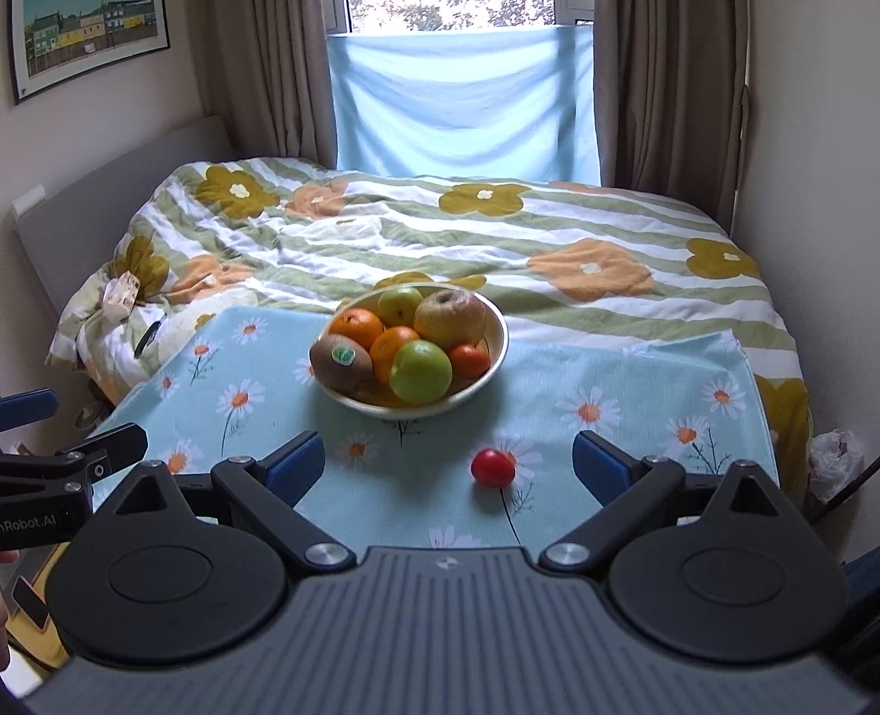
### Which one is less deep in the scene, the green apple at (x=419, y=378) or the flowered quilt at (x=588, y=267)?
green apple

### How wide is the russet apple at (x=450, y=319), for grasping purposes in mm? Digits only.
72

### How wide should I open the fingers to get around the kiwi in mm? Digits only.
53

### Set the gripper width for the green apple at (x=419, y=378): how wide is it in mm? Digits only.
50

